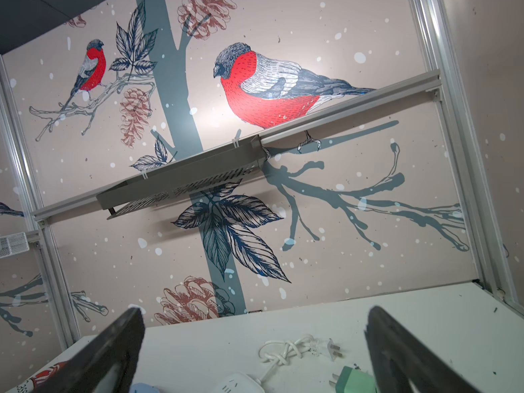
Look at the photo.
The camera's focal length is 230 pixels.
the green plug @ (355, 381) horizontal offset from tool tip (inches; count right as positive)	+5.5
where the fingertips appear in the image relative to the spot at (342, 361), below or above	above
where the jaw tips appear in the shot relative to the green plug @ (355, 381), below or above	above
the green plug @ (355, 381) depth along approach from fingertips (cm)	10.3
